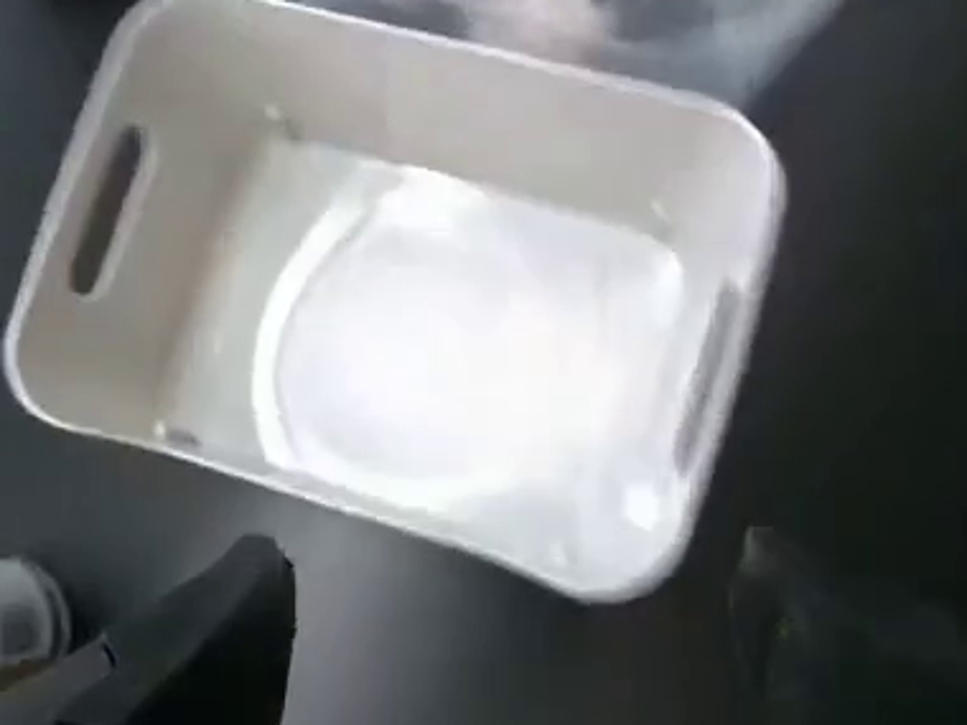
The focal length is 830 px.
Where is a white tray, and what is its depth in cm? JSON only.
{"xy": [395, 273], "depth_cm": 30.7}
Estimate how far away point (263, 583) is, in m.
0.09
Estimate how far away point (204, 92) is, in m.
0.26
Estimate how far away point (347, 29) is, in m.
0.23
